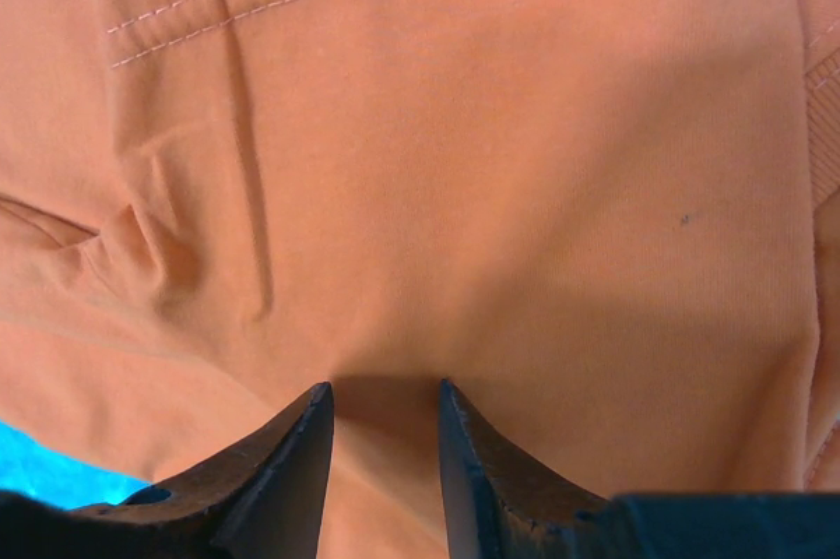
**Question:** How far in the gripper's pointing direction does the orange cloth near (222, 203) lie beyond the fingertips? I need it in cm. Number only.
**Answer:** 4

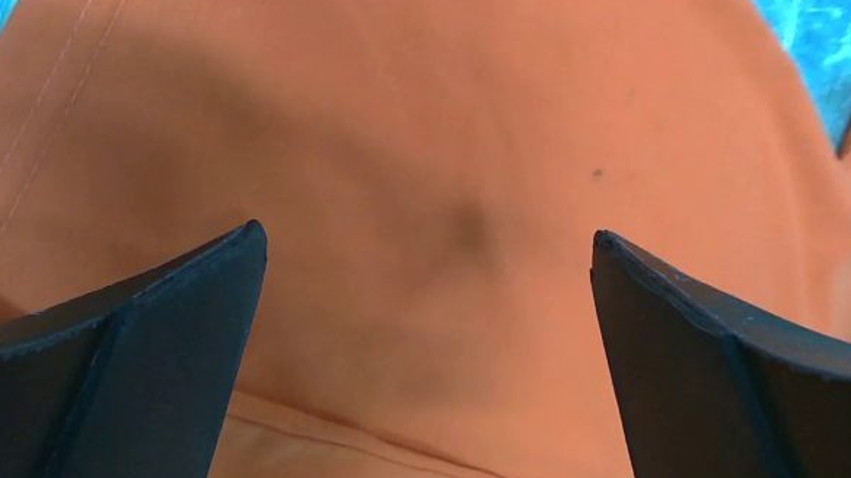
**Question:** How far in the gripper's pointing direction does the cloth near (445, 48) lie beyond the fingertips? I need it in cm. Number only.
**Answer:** 7

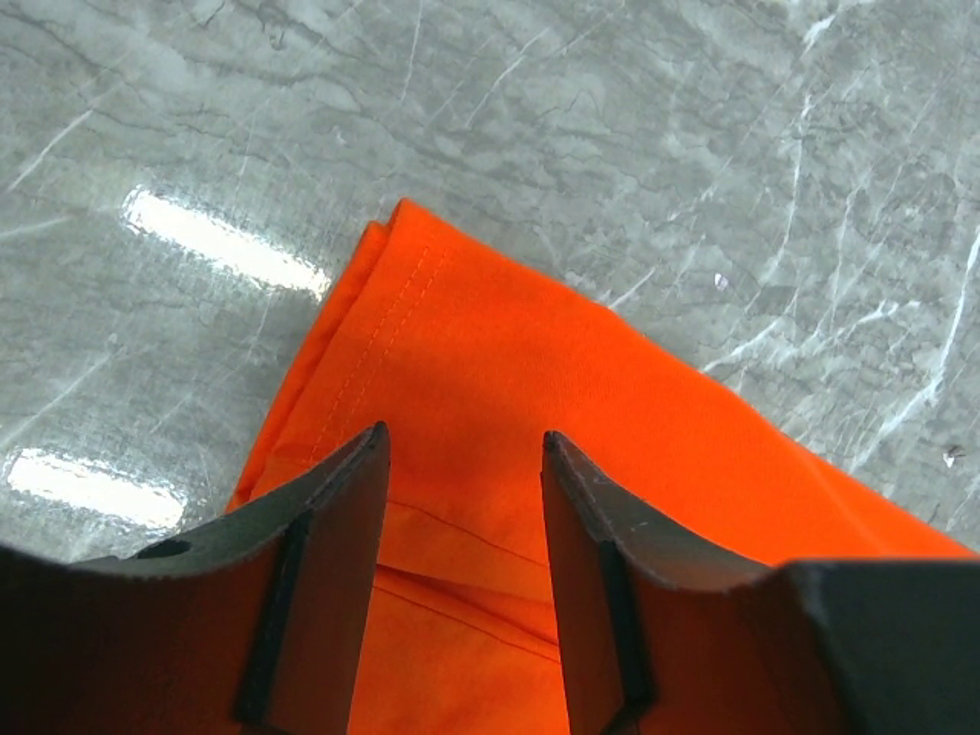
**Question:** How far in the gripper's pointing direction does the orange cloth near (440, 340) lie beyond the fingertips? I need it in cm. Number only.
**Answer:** 5

